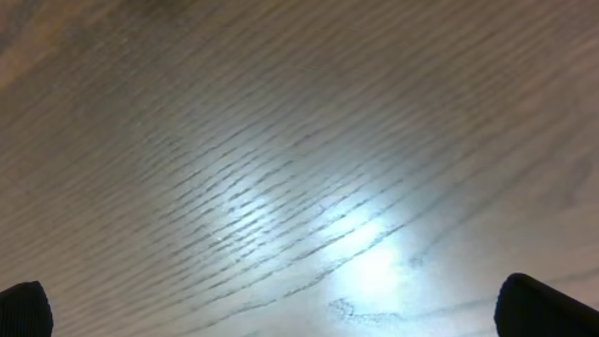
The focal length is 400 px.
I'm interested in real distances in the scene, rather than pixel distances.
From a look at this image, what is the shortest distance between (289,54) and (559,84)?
114 mm

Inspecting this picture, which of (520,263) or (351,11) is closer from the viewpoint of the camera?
(351,11)

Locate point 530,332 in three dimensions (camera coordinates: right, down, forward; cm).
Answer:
(4.8, 3.4, 8.3)

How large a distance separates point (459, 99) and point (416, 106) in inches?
0.71

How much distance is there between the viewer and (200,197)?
193 millimetres

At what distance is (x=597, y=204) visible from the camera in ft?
0.64

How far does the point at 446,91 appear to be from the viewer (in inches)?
6.71

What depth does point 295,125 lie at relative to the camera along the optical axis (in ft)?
0.58

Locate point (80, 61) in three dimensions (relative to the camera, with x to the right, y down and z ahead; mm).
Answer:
(-94, -46, 164)

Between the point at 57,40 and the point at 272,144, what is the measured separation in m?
0.10

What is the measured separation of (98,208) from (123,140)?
0.04 m

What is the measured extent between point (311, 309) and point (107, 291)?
11.7 centimetres

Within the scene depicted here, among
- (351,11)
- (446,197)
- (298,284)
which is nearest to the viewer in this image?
(351,11)

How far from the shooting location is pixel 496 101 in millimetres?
172

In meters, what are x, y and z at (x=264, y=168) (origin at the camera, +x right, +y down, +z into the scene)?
(-0.017, 0.000, 0.186)

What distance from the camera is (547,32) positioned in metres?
0.16

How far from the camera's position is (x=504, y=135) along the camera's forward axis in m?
0.18

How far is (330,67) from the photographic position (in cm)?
16.6

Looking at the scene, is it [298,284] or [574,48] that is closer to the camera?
[574,48]

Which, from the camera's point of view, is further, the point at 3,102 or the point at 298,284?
the point at 298,284

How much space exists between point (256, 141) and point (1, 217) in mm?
142

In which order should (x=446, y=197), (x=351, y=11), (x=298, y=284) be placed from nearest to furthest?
1. (x=351, y=11)
2. (x=446, y=197)
3. (x=298, y=284)

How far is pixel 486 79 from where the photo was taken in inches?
6.62
